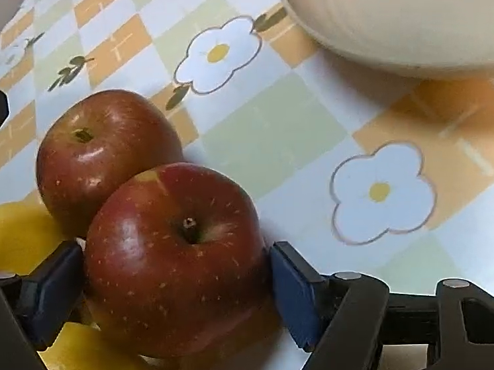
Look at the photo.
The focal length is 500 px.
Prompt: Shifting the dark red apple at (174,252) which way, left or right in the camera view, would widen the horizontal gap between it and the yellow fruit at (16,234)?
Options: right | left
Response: right

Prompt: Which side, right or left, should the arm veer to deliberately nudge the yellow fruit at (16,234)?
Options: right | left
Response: left

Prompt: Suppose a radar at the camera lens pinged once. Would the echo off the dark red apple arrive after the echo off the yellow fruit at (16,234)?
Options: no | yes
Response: no

